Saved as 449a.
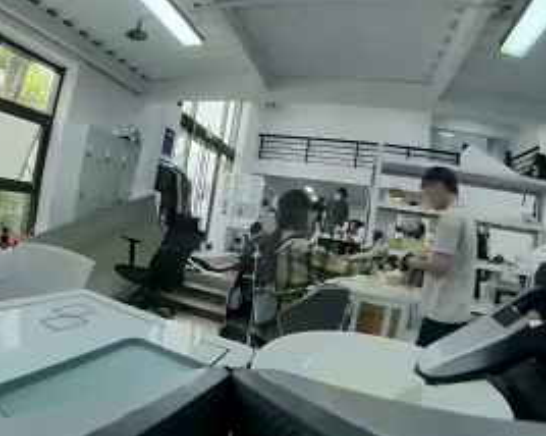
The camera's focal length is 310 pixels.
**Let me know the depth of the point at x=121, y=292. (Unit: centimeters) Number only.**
291

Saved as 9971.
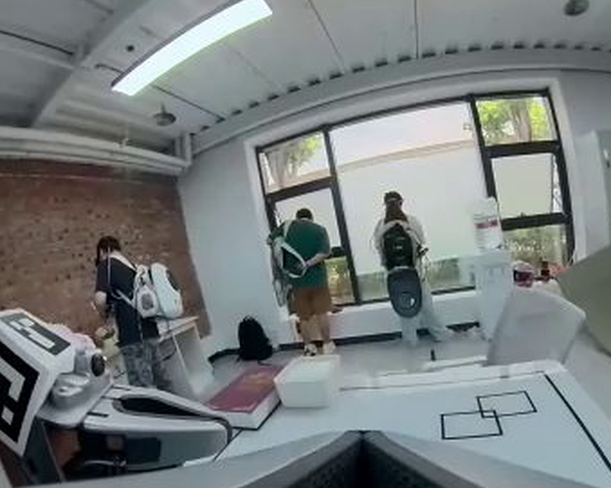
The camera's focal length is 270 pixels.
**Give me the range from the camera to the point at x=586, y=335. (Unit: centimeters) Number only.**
144

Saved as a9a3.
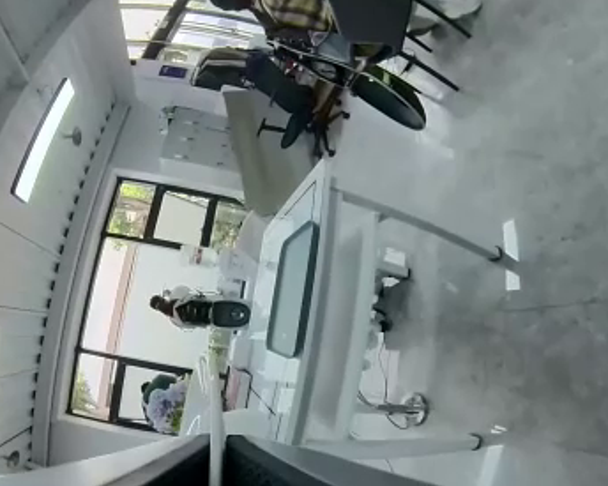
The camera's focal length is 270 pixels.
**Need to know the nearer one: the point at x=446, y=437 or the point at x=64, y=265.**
point at x=446, y=437

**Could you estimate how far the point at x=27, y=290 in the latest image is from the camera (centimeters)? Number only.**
183

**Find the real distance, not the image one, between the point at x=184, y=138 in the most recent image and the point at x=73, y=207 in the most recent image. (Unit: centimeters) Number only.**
174

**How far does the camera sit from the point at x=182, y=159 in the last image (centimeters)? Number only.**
320

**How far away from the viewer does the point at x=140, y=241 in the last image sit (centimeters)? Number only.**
334

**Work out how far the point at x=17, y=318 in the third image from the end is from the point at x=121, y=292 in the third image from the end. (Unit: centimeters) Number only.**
262

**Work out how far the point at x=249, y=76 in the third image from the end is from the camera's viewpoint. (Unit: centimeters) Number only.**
366

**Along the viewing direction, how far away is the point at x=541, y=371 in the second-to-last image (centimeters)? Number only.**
37

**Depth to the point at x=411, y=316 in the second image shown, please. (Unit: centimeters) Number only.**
219

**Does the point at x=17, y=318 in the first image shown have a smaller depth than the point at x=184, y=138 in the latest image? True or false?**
true

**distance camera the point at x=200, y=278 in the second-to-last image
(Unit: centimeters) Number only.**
381

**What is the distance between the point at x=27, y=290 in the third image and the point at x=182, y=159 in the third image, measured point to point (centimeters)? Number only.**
243

